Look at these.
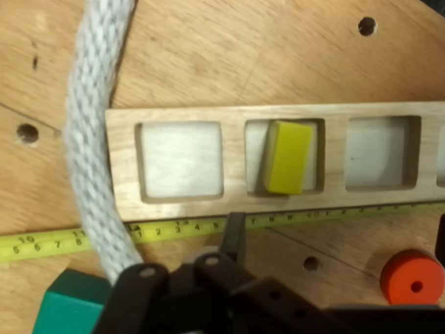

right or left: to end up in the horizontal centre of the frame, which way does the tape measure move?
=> right
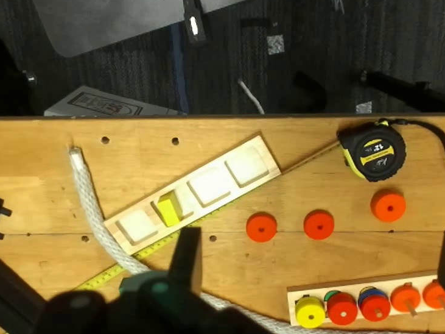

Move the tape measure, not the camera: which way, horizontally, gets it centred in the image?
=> left
